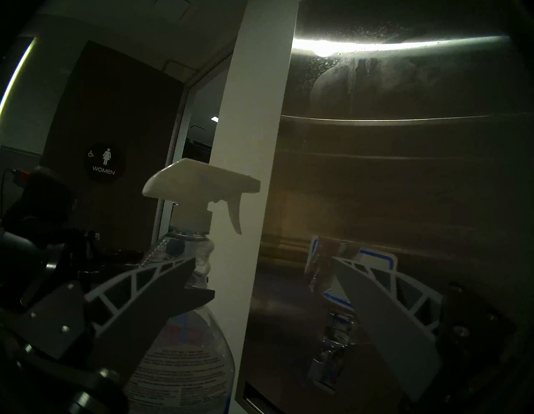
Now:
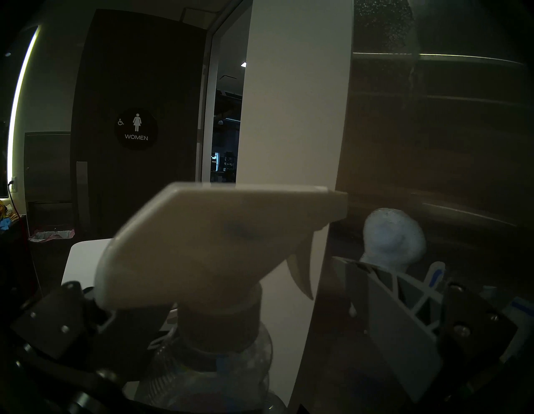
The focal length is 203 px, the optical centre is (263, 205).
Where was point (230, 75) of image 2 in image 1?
[199, 126]
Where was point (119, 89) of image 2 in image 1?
[95, 123]
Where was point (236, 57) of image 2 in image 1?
[207, 112]
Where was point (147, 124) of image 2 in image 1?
[116, 160]
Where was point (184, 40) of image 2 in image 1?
[162, 89]
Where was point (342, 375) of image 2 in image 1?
[273, 333]
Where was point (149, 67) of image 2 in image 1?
[127, 108]
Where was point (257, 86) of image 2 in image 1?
[224, 140]
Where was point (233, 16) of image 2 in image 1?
[209, 75]
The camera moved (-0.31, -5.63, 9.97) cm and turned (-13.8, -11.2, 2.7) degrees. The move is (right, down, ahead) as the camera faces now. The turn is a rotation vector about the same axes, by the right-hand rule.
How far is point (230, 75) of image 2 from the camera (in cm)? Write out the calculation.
In image 1: (199, 126)
Lens distortion: too large to triangulate
Depth ≈ 307.1 cm
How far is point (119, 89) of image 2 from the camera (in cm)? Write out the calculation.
In image 1: (95, 123)
Lens distortion: too large to triangulate
Depth ≈ 120.9 cm
